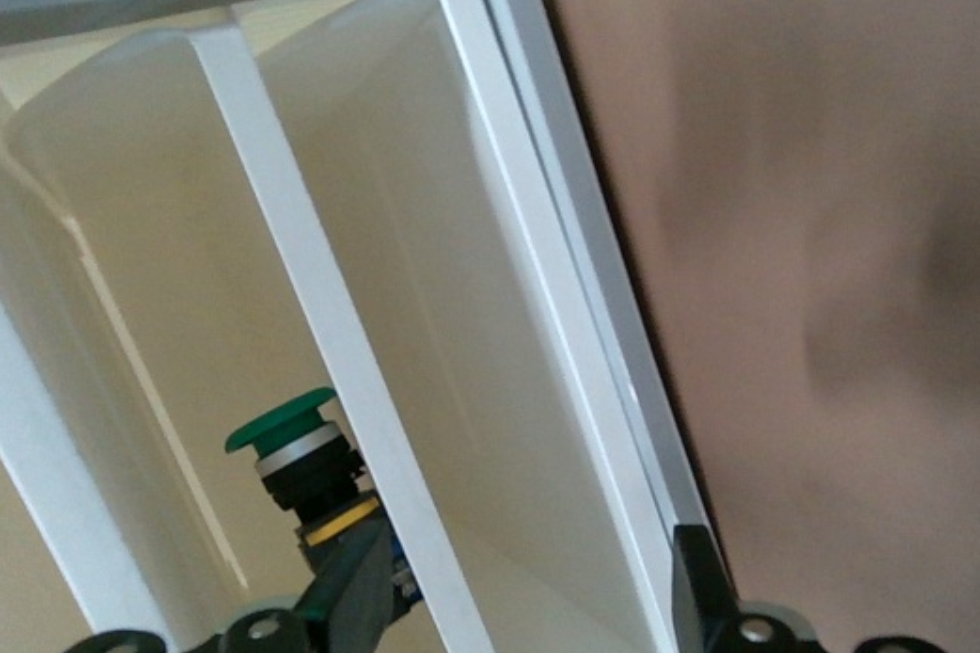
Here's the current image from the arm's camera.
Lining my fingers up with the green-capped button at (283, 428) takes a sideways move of 8.8 cm to the left.
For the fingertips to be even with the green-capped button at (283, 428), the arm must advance 8.2 cm.
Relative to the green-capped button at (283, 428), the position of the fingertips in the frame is lower.
